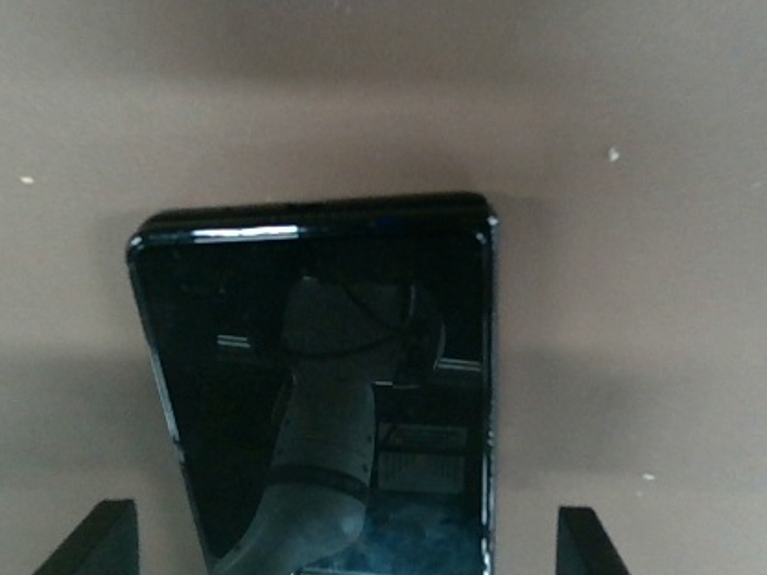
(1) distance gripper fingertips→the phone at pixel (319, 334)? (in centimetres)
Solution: 5.0
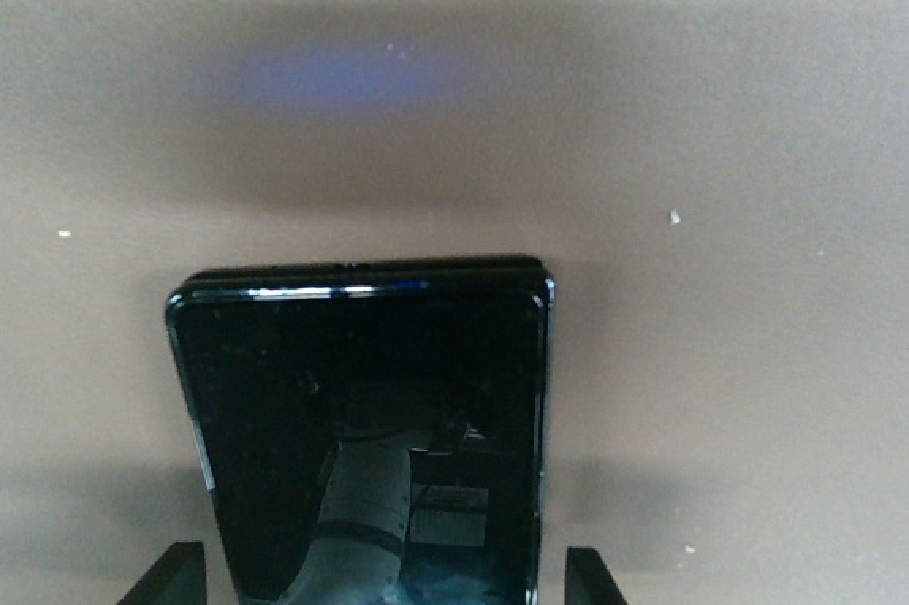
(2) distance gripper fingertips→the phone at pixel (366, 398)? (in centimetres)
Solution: 6.5
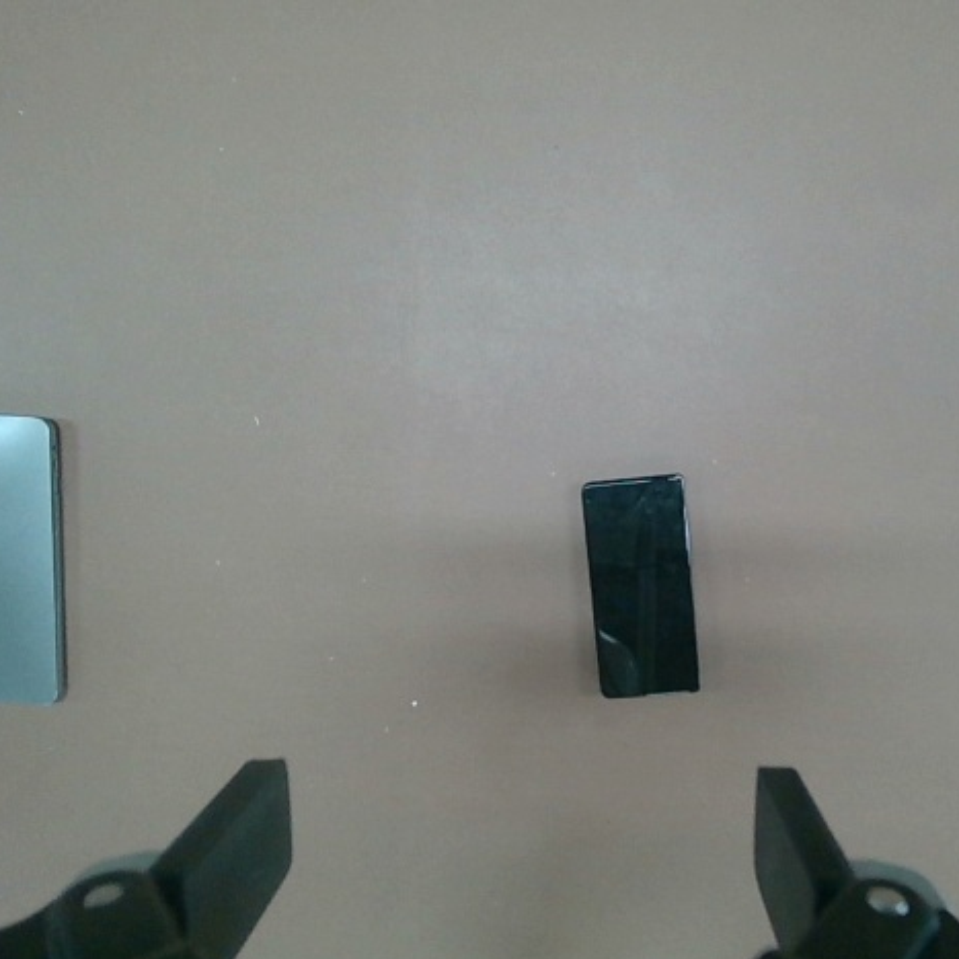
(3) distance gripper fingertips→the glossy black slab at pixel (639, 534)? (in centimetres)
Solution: 39.6
